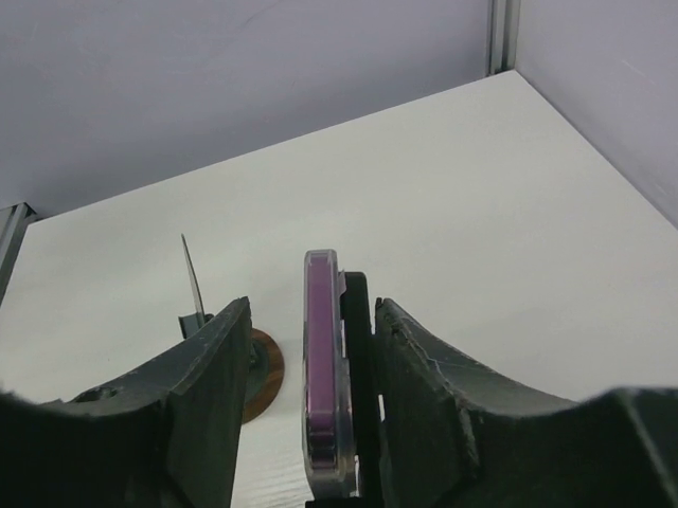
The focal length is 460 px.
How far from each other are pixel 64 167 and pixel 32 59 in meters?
0.16

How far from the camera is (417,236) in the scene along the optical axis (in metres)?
0.47

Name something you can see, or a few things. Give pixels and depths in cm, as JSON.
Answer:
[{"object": "brown disc", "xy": [275, 365], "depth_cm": 40.0}, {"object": "phone stand", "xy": [357, 350], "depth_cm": 13.4}]

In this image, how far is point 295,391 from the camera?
1.267 ft

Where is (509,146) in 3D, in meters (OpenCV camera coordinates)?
(0.190, -0.120, 0.520)

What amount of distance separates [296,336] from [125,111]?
40.0 centimetres

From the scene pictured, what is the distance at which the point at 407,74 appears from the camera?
64.3cm

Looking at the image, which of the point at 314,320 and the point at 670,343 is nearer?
the point at 314,320

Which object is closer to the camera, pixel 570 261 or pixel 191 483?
pixel 191 483

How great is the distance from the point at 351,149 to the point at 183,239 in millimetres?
232

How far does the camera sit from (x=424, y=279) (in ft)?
1.42

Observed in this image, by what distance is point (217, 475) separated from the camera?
94mm

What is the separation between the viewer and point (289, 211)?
528 mm

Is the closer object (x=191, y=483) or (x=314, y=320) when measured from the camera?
(x=191, y=483)

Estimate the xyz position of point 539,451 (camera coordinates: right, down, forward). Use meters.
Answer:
(0.020, 0.019, 0.045)

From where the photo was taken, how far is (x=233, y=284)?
474mm

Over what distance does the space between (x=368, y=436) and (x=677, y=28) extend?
419 millimetres

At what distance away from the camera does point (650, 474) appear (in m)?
0.03
